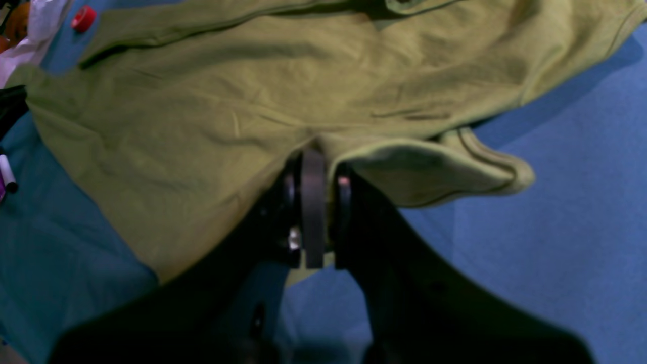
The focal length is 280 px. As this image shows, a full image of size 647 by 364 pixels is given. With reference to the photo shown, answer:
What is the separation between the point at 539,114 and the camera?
176 millimetres

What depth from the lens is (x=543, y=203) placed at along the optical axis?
6.40 inches

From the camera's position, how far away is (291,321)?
0.205m

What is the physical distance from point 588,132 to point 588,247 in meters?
0.068

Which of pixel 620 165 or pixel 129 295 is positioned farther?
pixel 129 295

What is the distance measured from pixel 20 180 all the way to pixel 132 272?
0.942 ft

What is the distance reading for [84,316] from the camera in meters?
0.274

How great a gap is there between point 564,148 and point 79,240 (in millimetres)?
447

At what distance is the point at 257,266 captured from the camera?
6.4cm

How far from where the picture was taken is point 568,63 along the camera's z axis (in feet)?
0.548

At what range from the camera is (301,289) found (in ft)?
0.684

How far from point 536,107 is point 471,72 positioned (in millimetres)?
47

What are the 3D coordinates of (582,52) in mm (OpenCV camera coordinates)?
(155, -78, 164)

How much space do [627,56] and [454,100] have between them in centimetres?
10.4

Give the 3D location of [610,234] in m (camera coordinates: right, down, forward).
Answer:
(0.153, 0.028, 0.146)

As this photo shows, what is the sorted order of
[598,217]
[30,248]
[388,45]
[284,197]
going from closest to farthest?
[284,197] → [598,217] → [388,45] → [30,248]

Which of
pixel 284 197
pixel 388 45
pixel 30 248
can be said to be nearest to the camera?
pixel 284 197

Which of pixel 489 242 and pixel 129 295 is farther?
pixel 129 295

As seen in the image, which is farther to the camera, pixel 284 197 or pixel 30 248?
pixel 30 248

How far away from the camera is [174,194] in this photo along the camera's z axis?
25.8 cm

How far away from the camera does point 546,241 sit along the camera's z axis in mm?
157

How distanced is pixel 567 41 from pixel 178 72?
32.2 centimetres

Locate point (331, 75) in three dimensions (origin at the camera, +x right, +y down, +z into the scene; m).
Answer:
(0.005, -0.091, 0.235)
